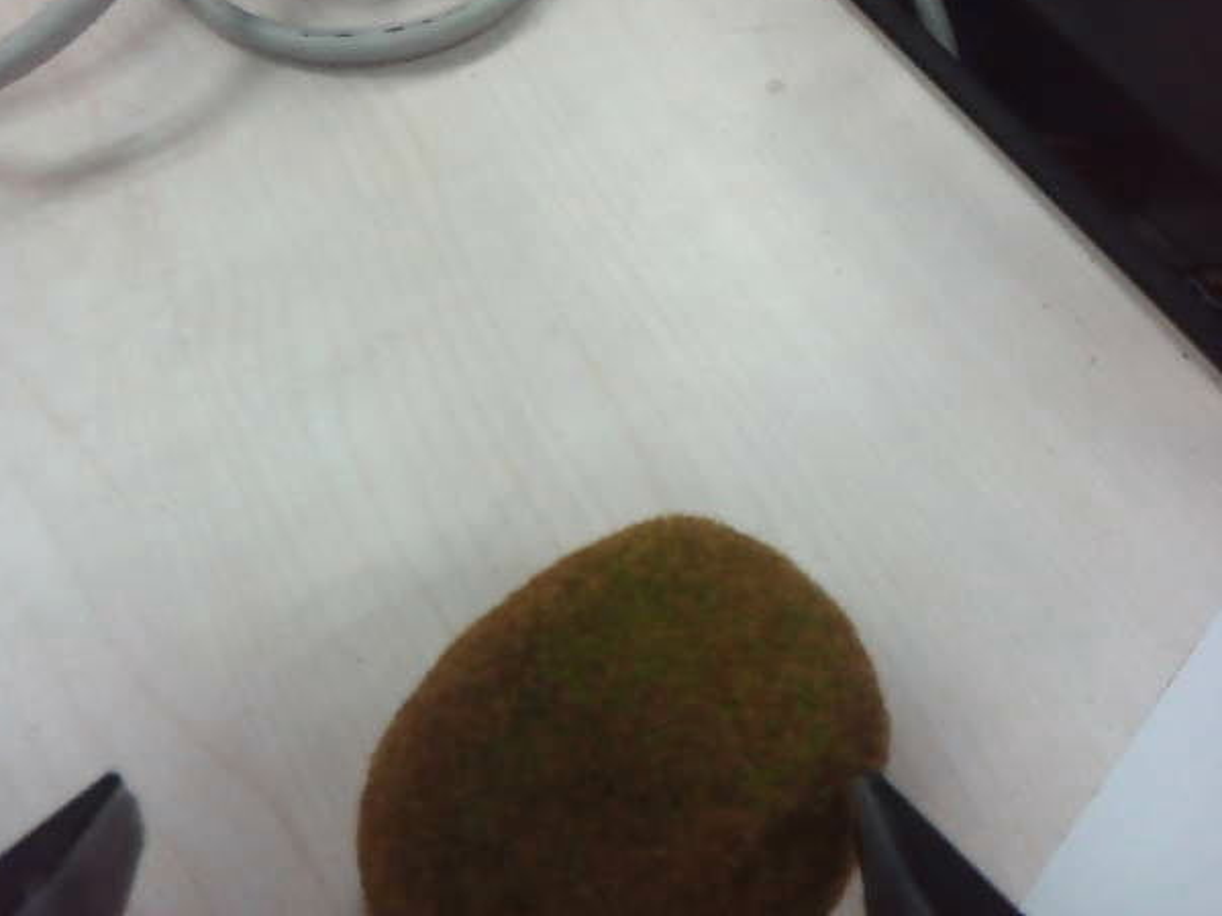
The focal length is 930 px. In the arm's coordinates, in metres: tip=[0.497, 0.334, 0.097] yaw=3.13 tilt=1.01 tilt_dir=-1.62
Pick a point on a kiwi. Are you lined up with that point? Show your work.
Kiwi: pixel (639, 741)
Where the gripper would land if lowered vertically: (496, 790)
Error right in the image: about 0.015 m
Error up in the image: about 0.005 m
Image right, in the arm's axes = (cos(yaw), sin(yaw)) = (cos(3.13), sin(3.13)) = (-1.000, 0.012)
Image up, in the arm's axes = (-sin(yaw), cos(yaw)) = (-0.012, -1.000)
Move = error right * image right + error up * image up = 0.015 * (-1.000, 0.012) + 0.005 * (-0.012, -1.000) = (-0.015, -0.005) m
Goal = tip + move = (0.497, 0.334) + (-0.015, -0.005) = (0.482, 0.329) m
Length of the move = sqrt((-0.015)^2 + (-0.005)^2) = 0.016 m
Lined up (within 0.02 m)? 0.016 < 0.02, so yes
